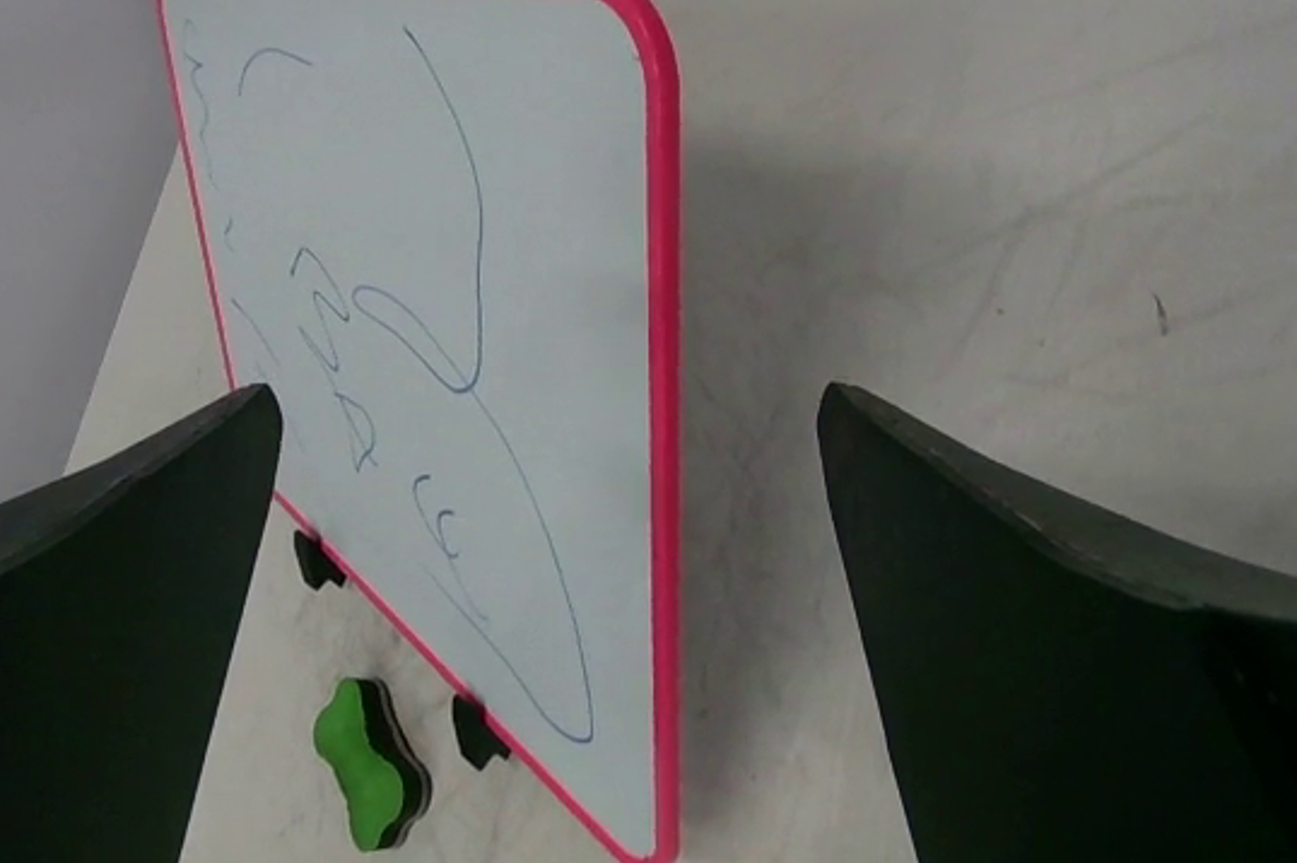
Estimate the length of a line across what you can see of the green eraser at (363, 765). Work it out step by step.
Real span ≈ 3.6 cm
Opposite edges: (335, 777), (409, 746)
Span in pixels = √((409 - 335)² + (777 - 746)²) = 80 px
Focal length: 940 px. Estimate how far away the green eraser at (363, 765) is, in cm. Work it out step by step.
Depth = focal length · real span / span in pixels = 940 · 3.6 / 80 = 42.3 cm
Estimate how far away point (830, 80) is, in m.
0.390
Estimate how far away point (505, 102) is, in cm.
24.4
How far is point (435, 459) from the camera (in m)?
0.344
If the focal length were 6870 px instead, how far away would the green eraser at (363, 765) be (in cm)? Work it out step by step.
Depth = focal length · real span / span in pixels = 6870 · 3.6 / 80 = 309.1 cm
